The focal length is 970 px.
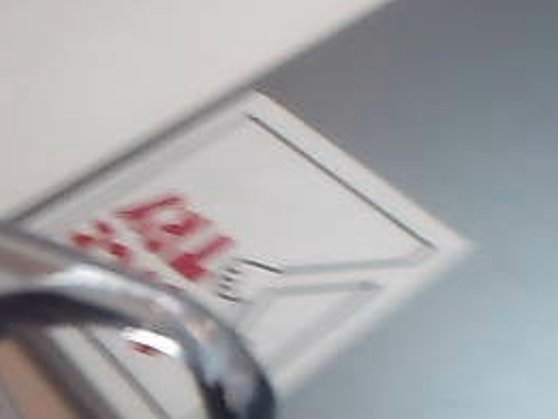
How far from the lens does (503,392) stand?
214 millimetres

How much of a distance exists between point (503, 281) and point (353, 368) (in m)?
0.044

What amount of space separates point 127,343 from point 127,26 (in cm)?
16.2

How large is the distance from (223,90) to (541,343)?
0.152 meters

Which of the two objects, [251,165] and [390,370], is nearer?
[390,370]

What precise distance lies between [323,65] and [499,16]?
0.061 m

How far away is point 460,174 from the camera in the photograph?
0.262 m

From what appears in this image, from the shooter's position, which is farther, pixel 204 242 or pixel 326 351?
pixel 204 242

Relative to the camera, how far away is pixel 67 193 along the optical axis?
0.903 feet

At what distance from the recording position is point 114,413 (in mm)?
225

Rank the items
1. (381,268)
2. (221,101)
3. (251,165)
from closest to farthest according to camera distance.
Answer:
(381,268)
(251,165)
(221,101)

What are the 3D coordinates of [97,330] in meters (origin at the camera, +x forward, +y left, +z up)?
(0.242, 0.044, -0.029)

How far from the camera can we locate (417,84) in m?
0.290

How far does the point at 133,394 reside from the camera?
0.226 m

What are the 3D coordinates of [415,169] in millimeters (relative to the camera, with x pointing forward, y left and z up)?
(265, -38, 11)

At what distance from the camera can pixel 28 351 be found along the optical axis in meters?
0.240

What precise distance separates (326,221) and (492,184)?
1.82 inches

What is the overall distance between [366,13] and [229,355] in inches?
5.45

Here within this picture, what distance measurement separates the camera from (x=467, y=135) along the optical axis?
272 millimetres

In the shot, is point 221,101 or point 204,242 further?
point 221,101

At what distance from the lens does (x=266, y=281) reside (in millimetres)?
244

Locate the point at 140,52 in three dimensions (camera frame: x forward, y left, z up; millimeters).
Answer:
(350, 49, 56)

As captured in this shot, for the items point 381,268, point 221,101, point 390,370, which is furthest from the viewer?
point 221,101
